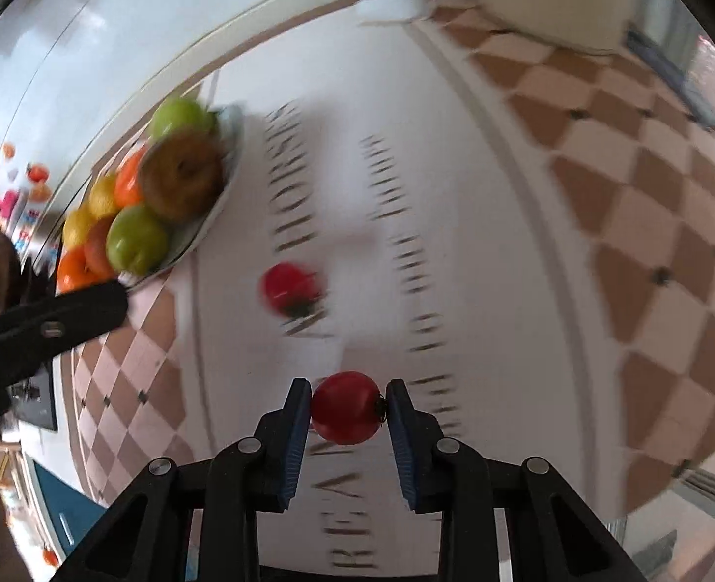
Under 200 millimeters from the camera, the mat seen at (497, 251)? (yes/no)
Answer:
yes
The surface at (289, 120) further away than the surface at (527, 531)? (yes/no)
Answer:
yes
Could you estimate how far the surface at (478, 276) is from the camera?
Answer:
145 millimeters
distance from camera to the surface at (364, 298)?
Answer:
161 millimeters
